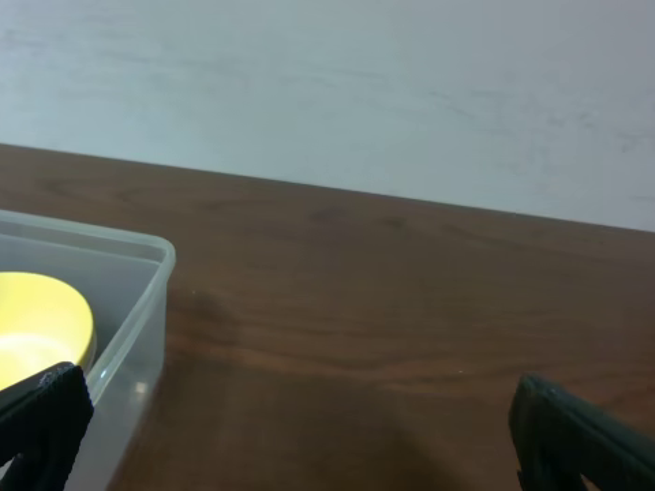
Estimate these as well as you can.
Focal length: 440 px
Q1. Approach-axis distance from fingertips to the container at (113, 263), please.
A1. That'd be 174 millimetres.

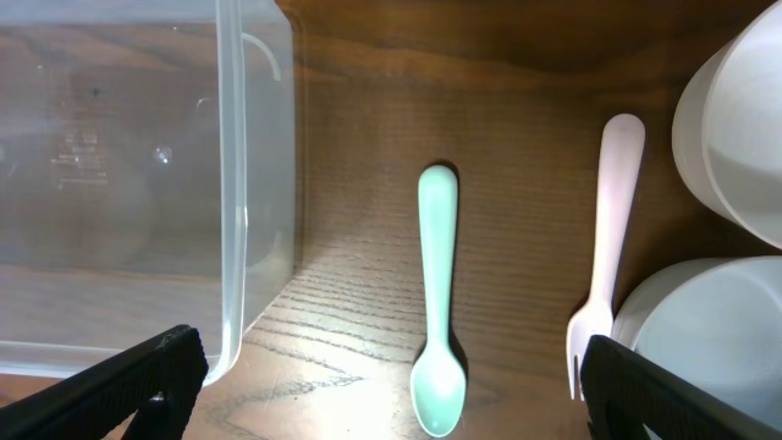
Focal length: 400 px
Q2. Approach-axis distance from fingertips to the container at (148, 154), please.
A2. That'd be 172 millimetres.

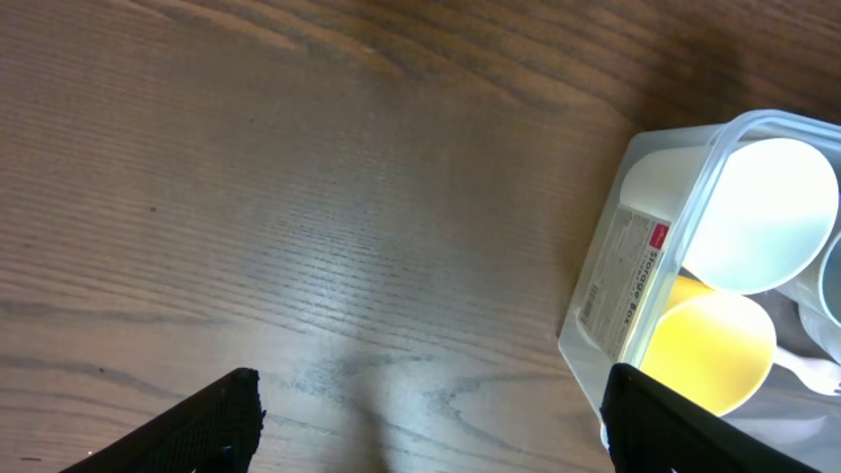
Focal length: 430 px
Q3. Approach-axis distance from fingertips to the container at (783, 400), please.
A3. That'd be 179 millimetres.

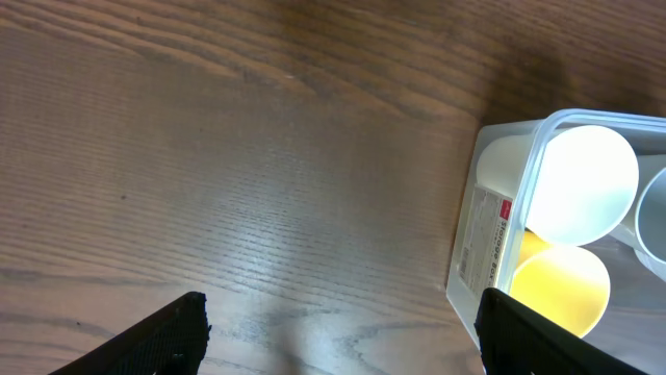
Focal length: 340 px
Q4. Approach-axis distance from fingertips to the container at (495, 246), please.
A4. That'd be 113 millimetres.

